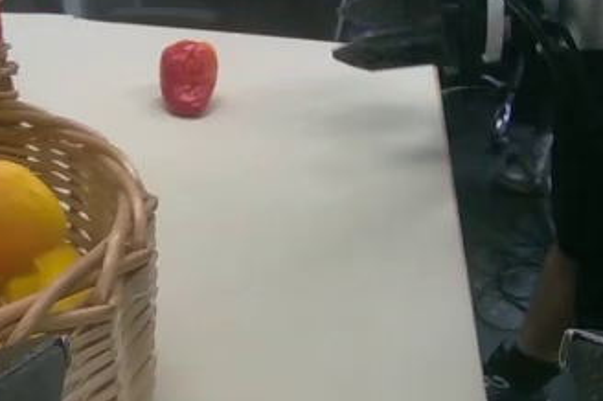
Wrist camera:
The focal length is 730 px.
Does the red fruit at (188,61) surpass 0.024 m in width?
Yep.
How far back from the lens is the red fruit at (188,61)?
Roughly 0.559 m.
